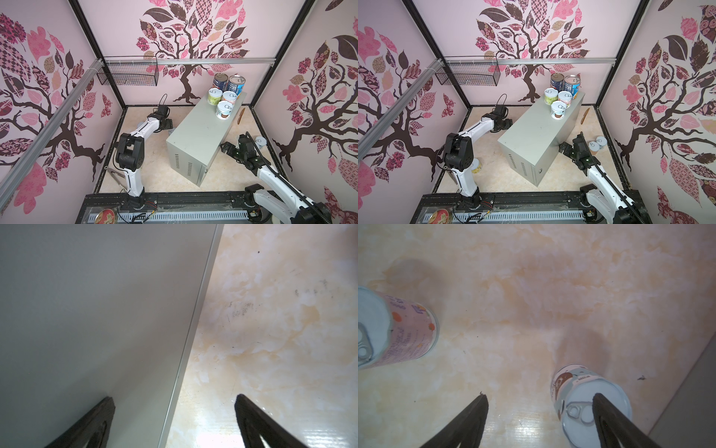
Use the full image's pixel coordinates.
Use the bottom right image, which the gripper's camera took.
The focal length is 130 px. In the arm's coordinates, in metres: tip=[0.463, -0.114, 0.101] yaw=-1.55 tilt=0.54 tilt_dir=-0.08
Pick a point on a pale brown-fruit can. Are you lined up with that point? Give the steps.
Pale brown-fruit can: at (576, 392)
Where the gripper would land: (534, 372)
Error right in the image ≈ 0.042 m
Error up in the image ≈ -0.007 m
Image right, in the arm's axes = (cos(yaw), sin(yaw)) = (cos(-1.55), sin(-1.55)) = (0.021, -1.000)
Image up, in the arm's axes = (-sin(yaw), cos(yaw)) = (1.000, 0.021)
Move = error right × image right + error up × image up = 0.042 × (0.021, -1.000) + (-0.007) × (1.000, 0.021) = (-0.006, -0.042) m
Target = tip + move = (0.463, -0.114) + (-0.006, -0.042) = (0.457, -0.156) m
Distance to move = √((-0.006)² + (-0.042)²) = 0.042 m
Lined up (within 0.02 m)? 0.042 ≥ 0.02, so no
